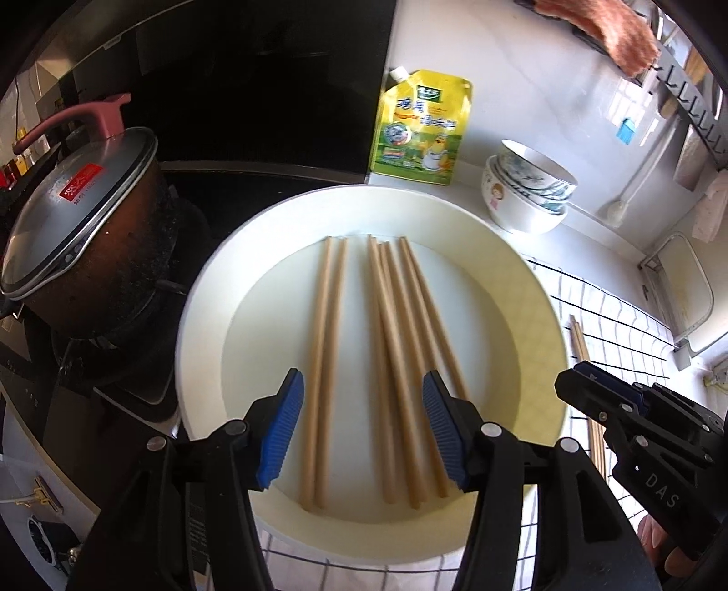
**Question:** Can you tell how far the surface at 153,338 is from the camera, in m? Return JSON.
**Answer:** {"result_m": 0.201}

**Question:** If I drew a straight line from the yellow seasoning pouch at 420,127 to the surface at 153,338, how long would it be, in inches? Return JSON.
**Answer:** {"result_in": 16.4}

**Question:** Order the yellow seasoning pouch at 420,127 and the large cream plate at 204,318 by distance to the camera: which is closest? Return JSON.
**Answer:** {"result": "large cream plate"}

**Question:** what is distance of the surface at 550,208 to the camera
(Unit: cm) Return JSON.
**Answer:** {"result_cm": 28.5}

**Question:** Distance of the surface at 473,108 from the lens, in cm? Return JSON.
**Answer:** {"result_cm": 30.5}

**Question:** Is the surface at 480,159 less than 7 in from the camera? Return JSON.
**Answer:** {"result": false}

